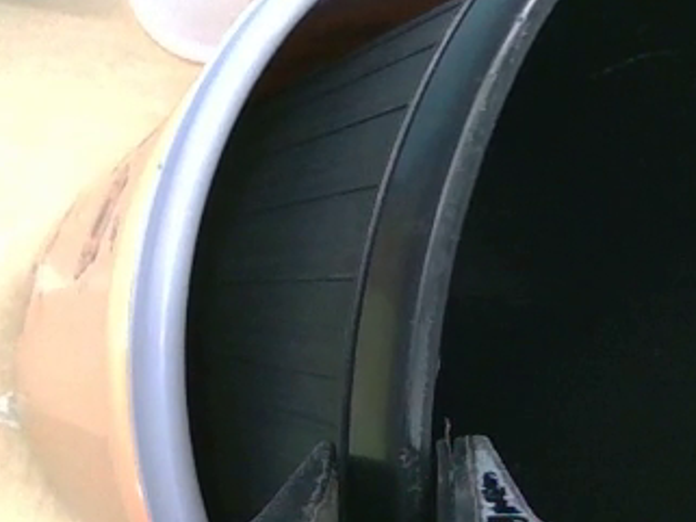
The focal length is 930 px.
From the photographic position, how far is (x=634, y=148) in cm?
28.1

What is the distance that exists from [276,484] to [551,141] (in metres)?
0.161

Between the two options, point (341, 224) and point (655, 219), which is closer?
point (341, 224)

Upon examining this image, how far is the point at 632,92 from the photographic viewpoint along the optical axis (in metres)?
0.269

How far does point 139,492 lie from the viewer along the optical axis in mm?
180

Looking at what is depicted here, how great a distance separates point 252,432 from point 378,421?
5.7 cm

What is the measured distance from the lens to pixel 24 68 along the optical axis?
467 millimetres

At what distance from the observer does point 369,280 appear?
0.444ft

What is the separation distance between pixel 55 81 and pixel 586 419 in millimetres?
314

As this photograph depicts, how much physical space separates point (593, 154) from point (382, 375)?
179mm

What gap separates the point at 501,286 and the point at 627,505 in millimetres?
80

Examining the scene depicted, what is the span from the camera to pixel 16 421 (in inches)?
17.45

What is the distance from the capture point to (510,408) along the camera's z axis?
0.965ft

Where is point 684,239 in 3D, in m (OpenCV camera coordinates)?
(0.107, -0.007, 0.285)

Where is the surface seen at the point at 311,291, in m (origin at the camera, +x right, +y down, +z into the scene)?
(-0.006, 0.006, 0.171)

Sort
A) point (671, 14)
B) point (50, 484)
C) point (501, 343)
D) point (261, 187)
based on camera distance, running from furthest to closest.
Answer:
point (50, 484) → point (501, 343) → point (671, 14) → point (261, 187)

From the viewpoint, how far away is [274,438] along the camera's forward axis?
0.563 feet

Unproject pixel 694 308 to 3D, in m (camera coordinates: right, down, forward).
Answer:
(0.111, 0.015, 0.285)

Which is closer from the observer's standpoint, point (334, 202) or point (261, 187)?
point (334, 202)

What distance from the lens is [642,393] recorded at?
28.6cm

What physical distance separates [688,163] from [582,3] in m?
0.068

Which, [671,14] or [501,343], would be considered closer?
[671,14]

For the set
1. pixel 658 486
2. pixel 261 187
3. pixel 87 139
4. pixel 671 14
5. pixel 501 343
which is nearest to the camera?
pixel 261 187
